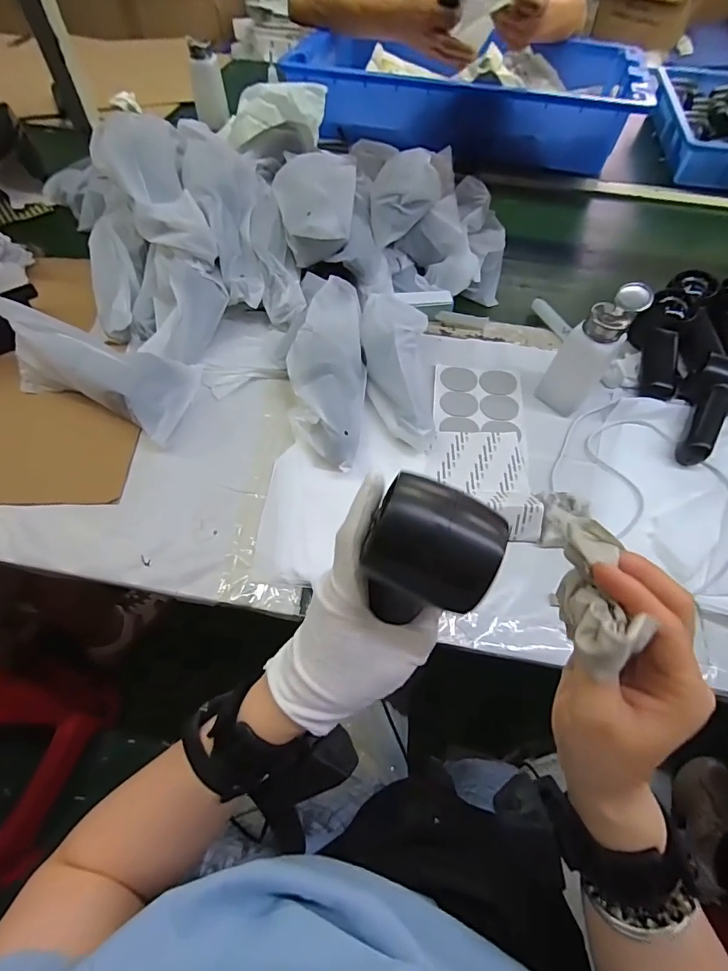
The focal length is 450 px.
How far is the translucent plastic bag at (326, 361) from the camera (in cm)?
50.9
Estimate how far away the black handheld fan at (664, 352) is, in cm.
56.4
